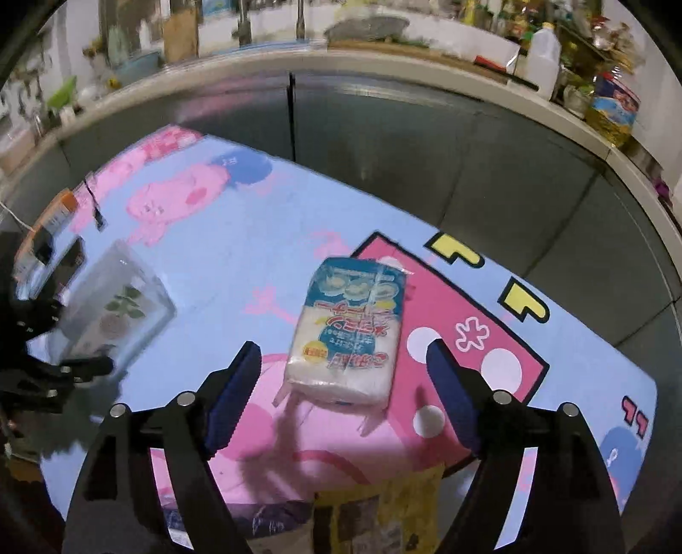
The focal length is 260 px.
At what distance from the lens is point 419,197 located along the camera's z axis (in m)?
0.591

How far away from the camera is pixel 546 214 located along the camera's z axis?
528mm

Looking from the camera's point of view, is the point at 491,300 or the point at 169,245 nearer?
the point at 491,300

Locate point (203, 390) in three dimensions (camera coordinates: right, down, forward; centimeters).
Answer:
(-4.7, 3.8, 7.4)

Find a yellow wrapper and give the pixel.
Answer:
[384,507]

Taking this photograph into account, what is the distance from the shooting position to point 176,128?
458mm

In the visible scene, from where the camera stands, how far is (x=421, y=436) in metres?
0.146

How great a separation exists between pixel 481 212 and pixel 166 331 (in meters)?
0.674

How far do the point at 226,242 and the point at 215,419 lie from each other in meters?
0.204

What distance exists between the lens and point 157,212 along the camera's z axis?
27.0 centimetres

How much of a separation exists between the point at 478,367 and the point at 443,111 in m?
0.472

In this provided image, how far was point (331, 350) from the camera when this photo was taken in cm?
14.2

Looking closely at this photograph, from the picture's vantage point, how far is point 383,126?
1.525 feet

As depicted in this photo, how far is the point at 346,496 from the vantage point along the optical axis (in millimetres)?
121

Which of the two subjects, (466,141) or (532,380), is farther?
(466,141)

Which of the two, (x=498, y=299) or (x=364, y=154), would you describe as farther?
(x=364, y=154)

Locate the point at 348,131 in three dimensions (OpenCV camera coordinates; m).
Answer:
(0.009, -0.307, 0.486)
